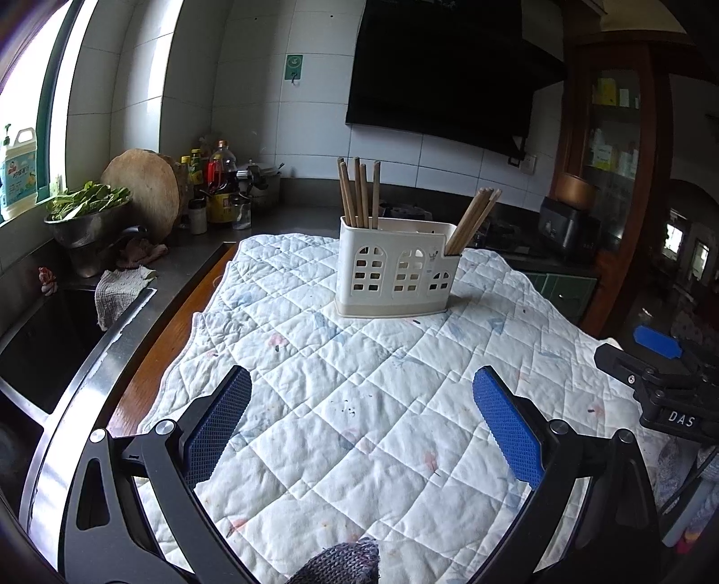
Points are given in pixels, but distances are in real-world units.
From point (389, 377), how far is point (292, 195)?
3.411 ft

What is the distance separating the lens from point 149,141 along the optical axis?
603 mm

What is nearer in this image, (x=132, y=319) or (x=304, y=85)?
(x=132, y=319)

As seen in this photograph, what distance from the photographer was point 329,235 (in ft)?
2.75

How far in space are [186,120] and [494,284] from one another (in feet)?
3.82

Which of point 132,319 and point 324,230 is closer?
point 132,319

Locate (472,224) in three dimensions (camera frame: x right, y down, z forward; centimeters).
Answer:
(15.3, -9.1, 35.5)

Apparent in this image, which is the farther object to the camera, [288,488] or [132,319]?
[132,319]

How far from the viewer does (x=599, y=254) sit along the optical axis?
97.6 centimetres

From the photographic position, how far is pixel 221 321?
0.36 meters

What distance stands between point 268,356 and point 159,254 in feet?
1.70

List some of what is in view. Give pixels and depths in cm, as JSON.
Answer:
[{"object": "wooden bench", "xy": [148, 360], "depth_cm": 29.3}, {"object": "white quilted cloth", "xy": [360, 404], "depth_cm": 28.0}]

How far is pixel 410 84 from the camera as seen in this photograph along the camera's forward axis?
0.91 meters

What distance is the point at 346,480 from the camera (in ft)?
0.66

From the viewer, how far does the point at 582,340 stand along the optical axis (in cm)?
41.6

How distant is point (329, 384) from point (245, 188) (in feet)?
2.66

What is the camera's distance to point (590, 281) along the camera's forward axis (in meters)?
0.96

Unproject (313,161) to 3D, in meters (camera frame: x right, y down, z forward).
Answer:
(-0.217, -0.570, 1.126)
